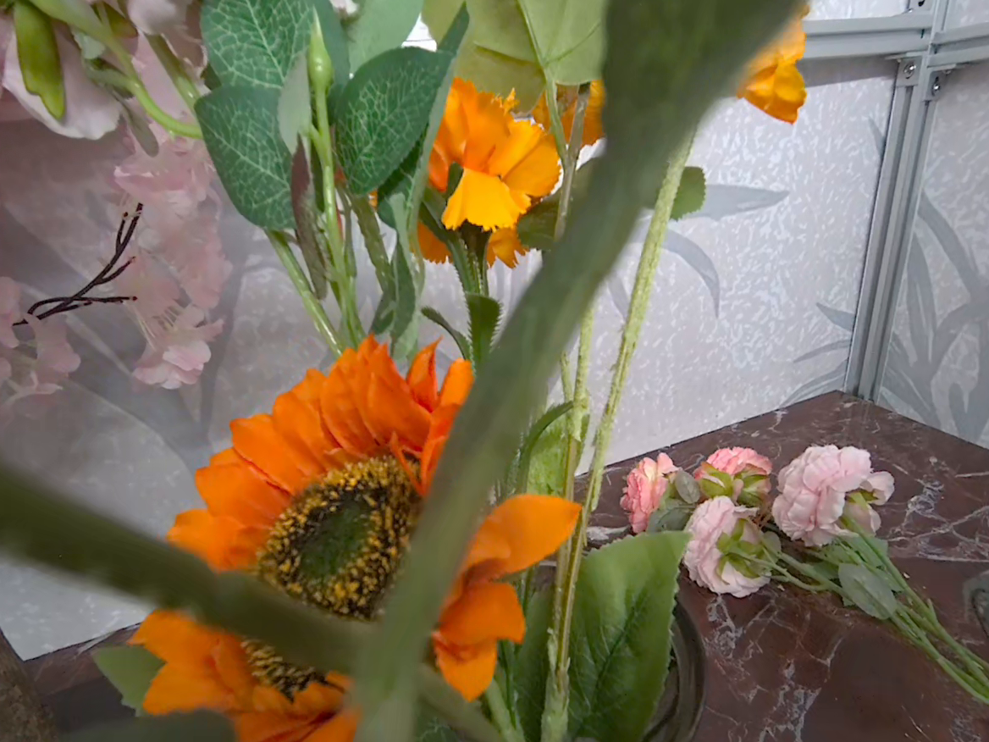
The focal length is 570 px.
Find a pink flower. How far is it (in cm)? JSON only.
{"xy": [832, 485], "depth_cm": 40.5}
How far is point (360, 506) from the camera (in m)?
0.125
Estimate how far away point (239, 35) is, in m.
0.146
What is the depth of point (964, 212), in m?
0.652
